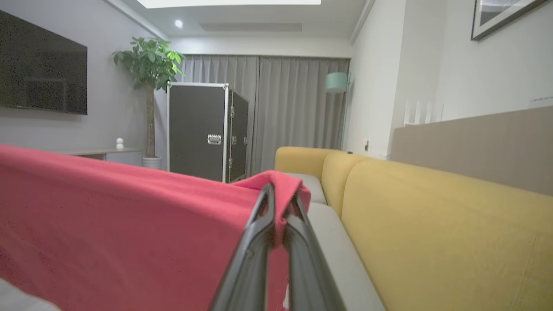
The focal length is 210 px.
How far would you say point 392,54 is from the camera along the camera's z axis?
1.537 meters

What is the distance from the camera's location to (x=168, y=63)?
9.201 ft

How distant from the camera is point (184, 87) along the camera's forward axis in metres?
2.364

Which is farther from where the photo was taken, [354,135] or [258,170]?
[258,170]

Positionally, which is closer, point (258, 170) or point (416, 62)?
point (416, 62)

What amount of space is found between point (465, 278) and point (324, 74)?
3405 millimetres

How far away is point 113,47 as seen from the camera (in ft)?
8.149

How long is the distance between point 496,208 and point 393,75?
4.737ft

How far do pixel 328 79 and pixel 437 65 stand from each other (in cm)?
154.9

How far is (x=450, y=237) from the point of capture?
0.396m

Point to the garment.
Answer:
(129,216)

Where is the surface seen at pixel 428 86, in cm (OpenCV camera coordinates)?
(102.2, -57.9, 139.7)

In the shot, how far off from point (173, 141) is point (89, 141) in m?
0.892

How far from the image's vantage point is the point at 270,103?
3.387 meters

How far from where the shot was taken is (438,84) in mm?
1390

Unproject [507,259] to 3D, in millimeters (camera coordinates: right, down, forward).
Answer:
(337, 127, 291)

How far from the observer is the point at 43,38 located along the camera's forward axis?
5.502 ft

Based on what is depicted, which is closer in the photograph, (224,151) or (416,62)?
(416,62)
